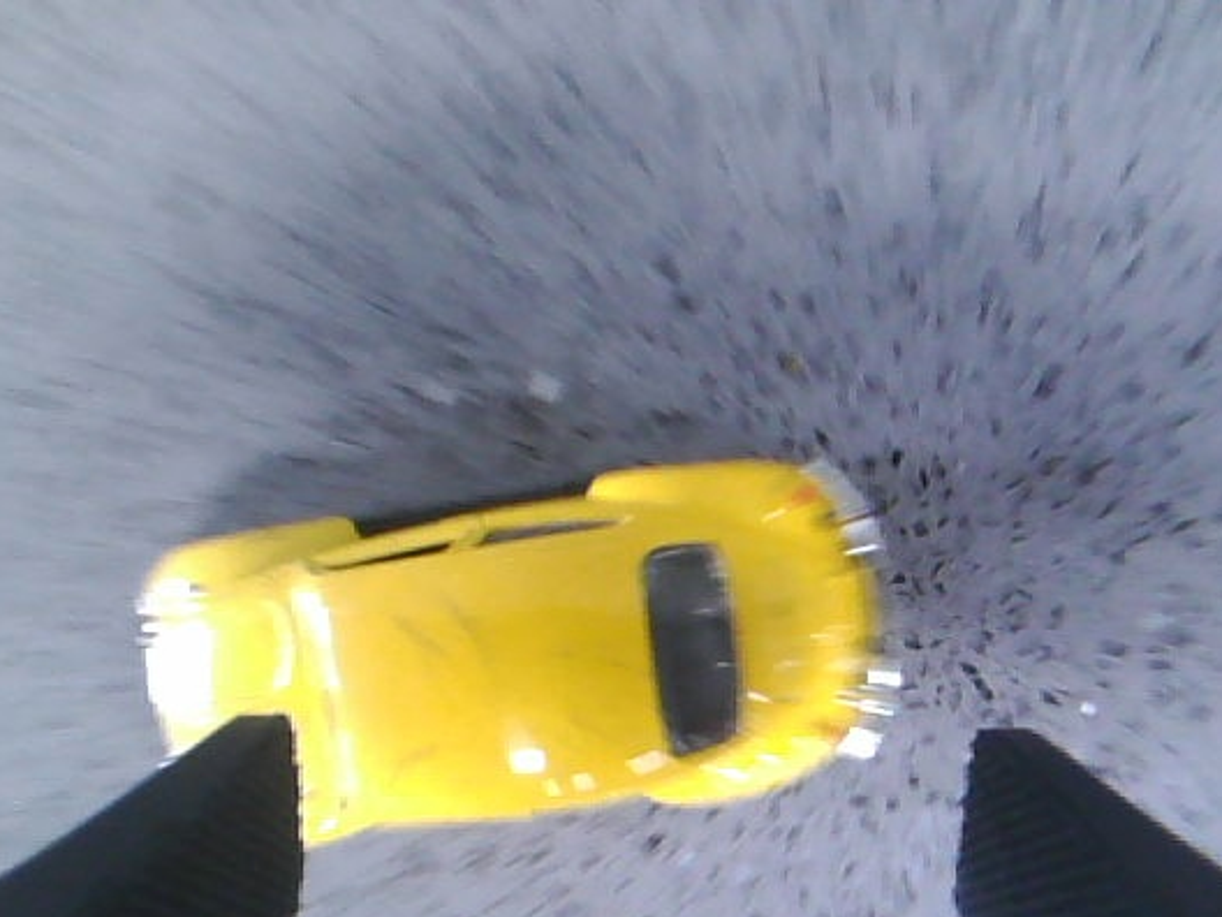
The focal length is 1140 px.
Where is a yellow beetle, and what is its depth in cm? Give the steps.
Location: (660, 635)
Edge pixels: (156, 712), (875, 606)
Size in pixels = sqrt((875 - 156)**2 + (712 - 606)**2) = 727 px
Physical size ~ 9.5 cm
Depth = focal length * physical size / size in pixels = 1140 * 9.5 / 727 = 14.9 cm
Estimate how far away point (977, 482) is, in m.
0.16
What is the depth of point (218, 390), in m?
0.19
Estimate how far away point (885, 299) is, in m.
0.16
